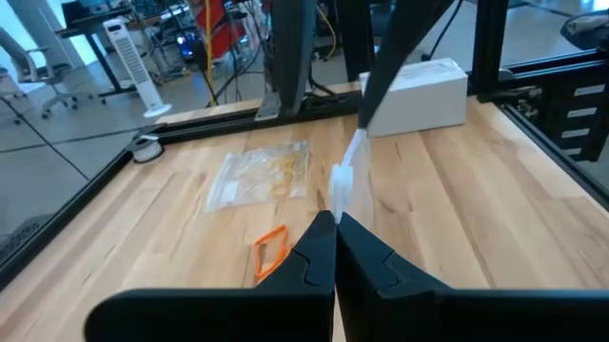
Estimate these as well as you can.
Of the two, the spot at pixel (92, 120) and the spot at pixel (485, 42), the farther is the spot at pixel (92, 120).
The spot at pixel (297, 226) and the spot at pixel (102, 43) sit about 449 cm from each other.
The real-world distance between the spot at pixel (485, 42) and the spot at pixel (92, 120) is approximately 433 cm.
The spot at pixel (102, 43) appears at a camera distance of 373 cm.
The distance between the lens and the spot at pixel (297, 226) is 39 cm.
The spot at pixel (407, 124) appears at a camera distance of 50 cm.
